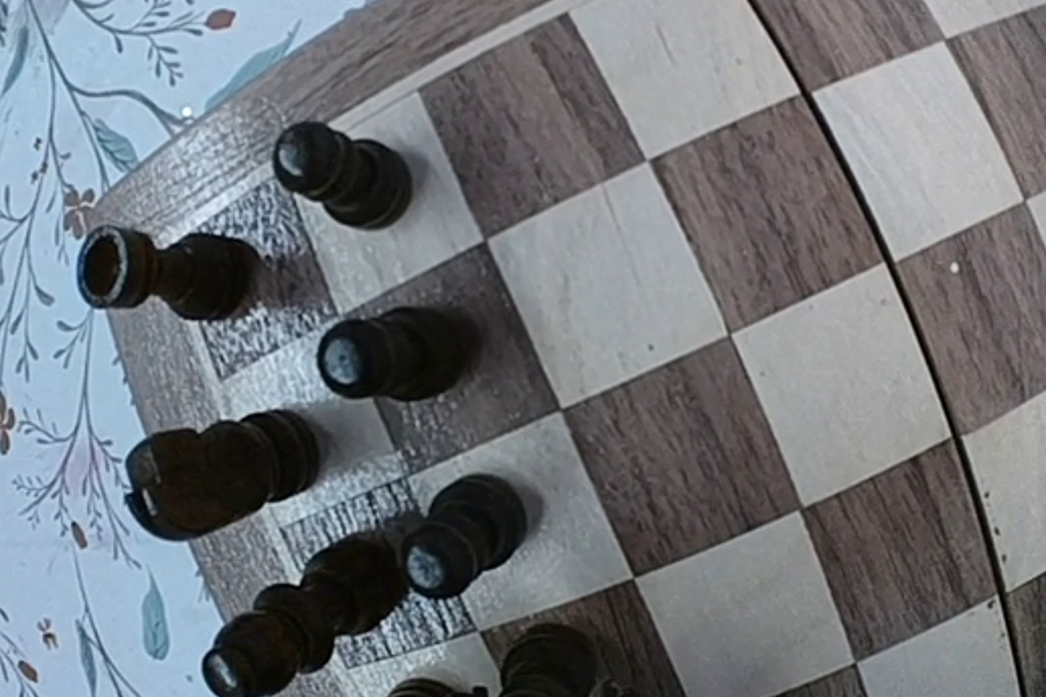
In the real world, how wide is the dark pawn @ x=355, y=177? In cm, please. Just the number.
1.1

The dark pawn @ x=355, y=177 — depth? In cm, please. Just the number.
9.9

